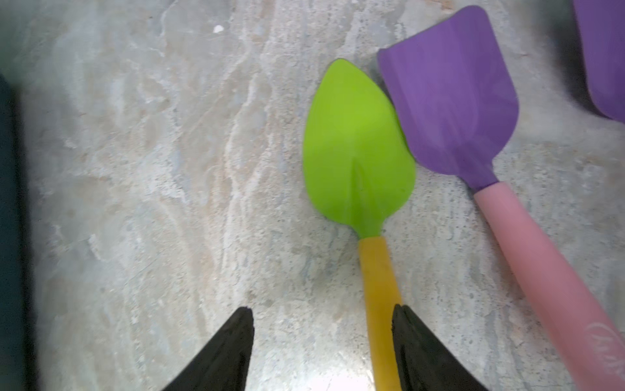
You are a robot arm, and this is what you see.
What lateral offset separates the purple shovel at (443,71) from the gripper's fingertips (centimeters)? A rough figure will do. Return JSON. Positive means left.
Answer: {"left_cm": -8}
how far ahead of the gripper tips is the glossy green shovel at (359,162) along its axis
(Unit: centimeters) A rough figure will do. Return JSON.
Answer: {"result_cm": 7}
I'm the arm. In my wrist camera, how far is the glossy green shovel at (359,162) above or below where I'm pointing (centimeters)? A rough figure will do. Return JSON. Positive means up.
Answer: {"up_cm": 4}
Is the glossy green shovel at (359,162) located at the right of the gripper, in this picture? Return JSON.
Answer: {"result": true}
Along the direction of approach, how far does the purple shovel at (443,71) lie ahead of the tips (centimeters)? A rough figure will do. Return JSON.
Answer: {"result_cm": 9}
